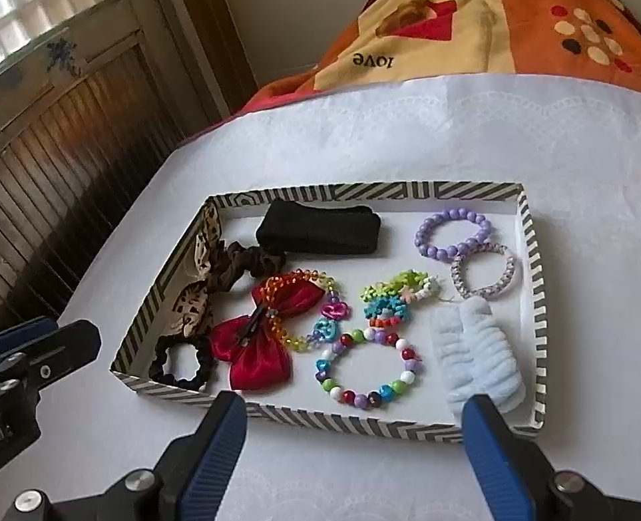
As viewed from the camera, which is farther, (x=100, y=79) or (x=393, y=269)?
(x=100, y=79)

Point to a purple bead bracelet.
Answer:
[452,234]

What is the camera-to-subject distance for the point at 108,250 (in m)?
0.50

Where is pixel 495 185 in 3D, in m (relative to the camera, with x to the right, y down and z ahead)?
(0.155, -0.069, 0.338)

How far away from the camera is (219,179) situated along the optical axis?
20.22 inches

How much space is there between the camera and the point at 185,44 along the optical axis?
717 millimetres

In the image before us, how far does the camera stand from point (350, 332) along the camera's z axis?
31.1 centimetres

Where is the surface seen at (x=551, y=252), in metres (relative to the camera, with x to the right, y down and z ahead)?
(0.197, -0.010, 0.311)

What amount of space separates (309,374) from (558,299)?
0.20 metres

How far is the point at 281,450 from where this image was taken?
25.8 cm

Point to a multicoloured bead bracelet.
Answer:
(369, 372)

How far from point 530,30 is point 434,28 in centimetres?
13.6

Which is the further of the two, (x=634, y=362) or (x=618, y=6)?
(x=618, y=6)

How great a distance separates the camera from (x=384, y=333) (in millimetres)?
293

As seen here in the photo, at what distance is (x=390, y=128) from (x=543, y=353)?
1.008 feet

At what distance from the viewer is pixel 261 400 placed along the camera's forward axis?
0.949 ft

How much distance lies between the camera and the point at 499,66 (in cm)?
41.6

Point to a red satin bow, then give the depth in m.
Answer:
(263, 345), 0.309 m

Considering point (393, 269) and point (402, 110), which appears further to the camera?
point (402, 110)

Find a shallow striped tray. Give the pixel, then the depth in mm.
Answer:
(534, 304), 260 mm

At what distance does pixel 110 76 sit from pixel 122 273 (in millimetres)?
376

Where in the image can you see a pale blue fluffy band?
[479, 362]

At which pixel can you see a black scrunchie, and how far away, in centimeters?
[183, 362], 33.2 centimeters
